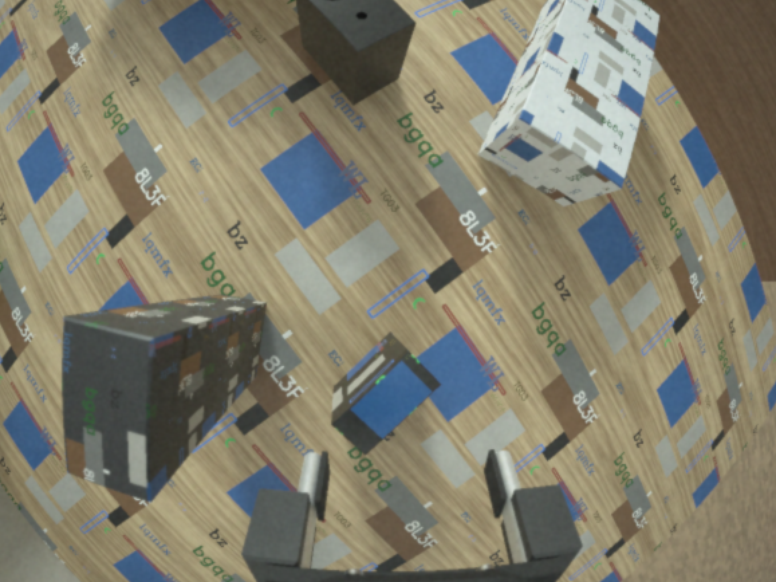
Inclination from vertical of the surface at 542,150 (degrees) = 0 deg
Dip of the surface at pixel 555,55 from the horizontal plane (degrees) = 1 deg
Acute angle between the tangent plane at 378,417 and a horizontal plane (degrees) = 0 deg
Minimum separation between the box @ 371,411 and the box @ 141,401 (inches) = 2.0 inches
